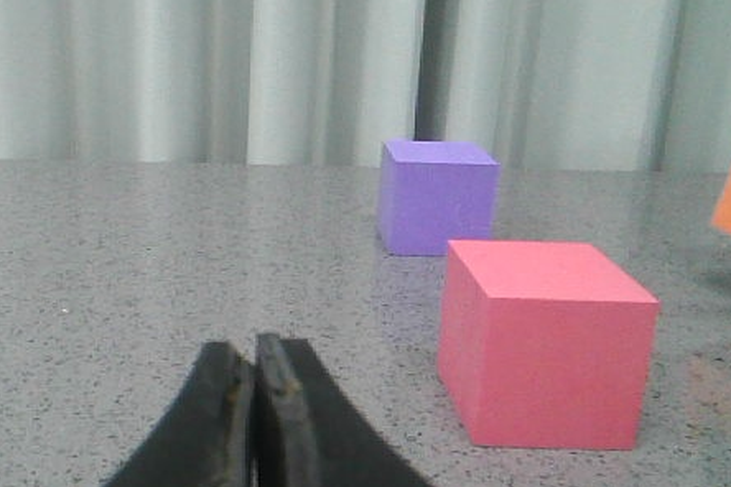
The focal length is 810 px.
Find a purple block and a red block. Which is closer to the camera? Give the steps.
Purple block: at (438, 185), depth ≈ 47.9 cm
Red block: at (549, 324), depth ≈ 28.4 cm
Compare the depths: 28.4 < 47.9
Closer to the camera: red block
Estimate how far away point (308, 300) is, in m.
0.422
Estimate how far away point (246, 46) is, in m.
0.695
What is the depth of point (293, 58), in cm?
68.4
